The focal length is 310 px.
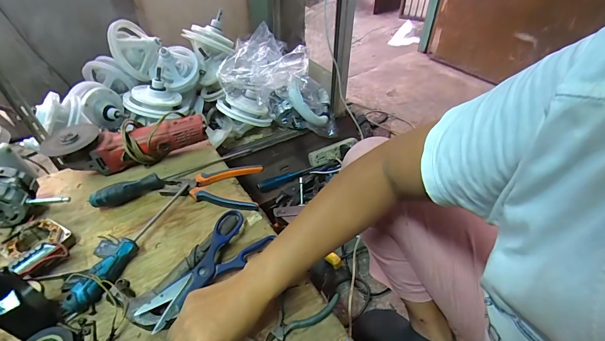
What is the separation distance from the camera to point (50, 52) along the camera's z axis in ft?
3.312

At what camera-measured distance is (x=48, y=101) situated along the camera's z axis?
0.660 meters

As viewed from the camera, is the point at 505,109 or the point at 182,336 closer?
the point at 505,109

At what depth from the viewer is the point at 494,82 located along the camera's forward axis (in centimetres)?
167.8

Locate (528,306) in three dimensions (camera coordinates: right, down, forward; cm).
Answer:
(15.7, 9.5, 21.6)

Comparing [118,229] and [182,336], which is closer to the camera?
[182,336]

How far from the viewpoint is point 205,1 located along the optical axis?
46.13 inches

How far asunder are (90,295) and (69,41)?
95.4cm

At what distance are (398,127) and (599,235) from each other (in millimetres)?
1217

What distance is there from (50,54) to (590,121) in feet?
4.409

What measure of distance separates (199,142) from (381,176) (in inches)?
16.79

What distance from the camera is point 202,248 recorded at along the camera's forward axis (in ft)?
1.523

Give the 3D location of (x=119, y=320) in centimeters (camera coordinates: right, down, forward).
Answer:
(-24.1, 19.8, 40.0)

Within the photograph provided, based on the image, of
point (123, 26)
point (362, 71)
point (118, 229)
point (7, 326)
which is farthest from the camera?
point (362, 71)

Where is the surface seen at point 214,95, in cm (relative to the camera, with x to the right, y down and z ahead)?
(-26.1, -22.0, 91.2)

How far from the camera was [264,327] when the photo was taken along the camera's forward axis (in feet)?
1.323

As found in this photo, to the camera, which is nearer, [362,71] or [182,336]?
[182,336]

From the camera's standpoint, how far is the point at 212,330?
317 mm

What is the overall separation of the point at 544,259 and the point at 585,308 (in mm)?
40

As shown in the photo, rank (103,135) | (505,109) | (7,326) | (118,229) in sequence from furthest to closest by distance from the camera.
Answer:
(103,135)
(118,229)
(7,326)
(505,109)

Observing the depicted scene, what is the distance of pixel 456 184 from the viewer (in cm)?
28.1

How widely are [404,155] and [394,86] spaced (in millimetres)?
1395

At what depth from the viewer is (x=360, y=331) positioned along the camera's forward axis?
27.07 inches
